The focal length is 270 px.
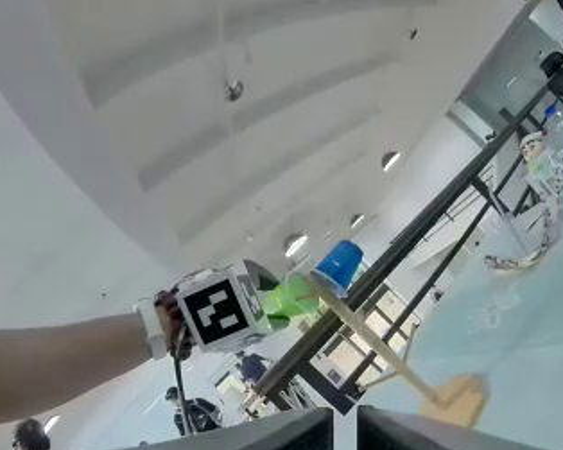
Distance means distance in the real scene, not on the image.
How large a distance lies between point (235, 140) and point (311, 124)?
156.4 cm

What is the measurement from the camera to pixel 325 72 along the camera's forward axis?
4132 mm

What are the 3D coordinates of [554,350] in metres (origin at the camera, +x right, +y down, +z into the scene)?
(0.373, 0.163, 0.225)

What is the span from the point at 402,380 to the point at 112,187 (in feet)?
5.27

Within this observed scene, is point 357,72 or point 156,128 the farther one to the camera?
point 357,72

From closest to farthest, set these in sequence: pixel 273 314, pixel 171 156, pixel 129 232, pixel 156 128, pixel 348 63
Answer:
pixel 273 314
pixel 129 232
pixel 156 128
pixel 171 156
pixel 348 63

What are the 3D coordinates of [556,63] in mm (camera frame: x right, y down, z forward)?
(2803, -1985, 1851)

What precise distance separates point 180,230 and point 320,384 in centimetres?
394.4

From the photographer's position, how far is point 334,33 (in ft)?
11.62

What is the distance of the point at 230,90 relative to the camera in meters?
2.49

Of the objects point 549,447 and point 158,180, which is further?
point 158,180

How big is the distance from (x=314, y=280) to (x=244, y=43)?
3.25 metres

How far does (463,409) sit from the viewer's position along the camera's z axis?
29.0 centimetres

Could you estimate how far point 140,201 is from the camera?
1677 mm

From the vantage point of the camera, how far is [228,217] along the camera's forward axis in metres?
5.01

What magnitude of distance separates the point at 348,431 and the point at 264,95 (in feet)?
13.09

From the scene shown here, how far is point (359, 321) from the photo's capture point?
1.318 feet

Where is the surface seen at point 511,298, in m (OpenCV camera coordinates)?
(0.489, 0.144, 0.429)

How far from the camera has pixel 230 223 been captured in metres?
5.14

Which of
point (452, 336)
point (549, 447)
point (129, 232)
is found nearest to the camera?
point (549, 447)

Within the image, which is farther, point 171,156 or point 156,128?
point 171,156

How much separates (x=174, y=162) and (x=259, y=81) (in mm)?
1470

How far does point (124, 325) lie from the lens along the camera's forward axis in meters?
0.26
